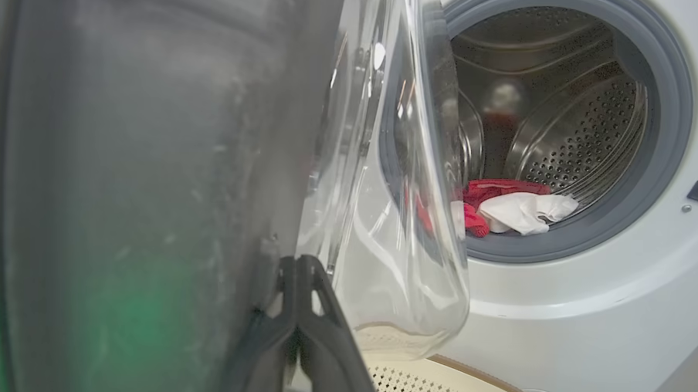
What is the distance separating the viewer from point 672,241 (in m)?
0.442

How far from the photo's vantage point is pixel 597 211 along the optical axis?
47.0 centimetres

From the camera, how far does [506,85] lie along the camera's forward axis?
68.2 cm

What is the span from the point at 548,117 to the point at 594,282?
314 mm

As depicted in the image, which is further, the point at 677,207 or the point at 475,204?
the point at 475,204

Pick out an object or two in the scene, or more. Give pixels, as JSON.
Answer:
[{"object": "door", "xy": [124, 202]}]

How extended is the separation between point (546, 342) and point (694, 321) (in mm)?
159

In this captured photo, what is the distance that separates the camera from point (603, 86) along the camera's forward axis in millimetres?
649

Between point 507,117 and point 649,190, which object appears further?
point 507,117

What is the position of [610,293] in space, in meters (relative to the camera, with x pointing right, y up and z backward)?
(0.318, -0.120, -0.481)

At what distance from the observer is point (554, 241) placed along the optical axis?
1.598 ft

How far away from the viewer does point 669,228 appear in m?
0.439

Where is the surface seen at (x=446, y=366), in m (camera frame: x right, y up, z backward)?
(0.142, -0.250, -0.558)

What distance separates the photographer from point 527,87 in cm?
67.4

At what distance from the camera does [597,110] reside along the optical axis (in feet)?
2.163

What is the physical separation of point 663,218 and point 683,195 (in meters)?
0.031

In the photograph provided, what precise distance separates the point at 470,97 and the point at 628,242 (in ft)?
1.165
